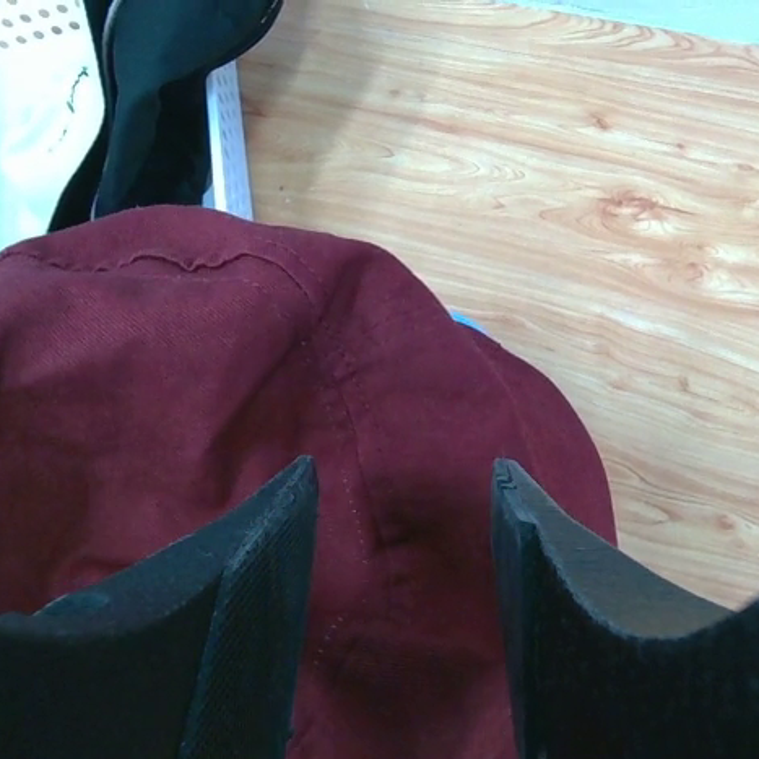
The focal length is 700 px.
how far left-right is the dark red hat at (179, 345) relative to the hand
In mm, please. -> 46 millimetres to the left
Quick check: fingertips to the dark red hat at (179, 345), along the approach axis, how far (mm)? -> 17 millimetres
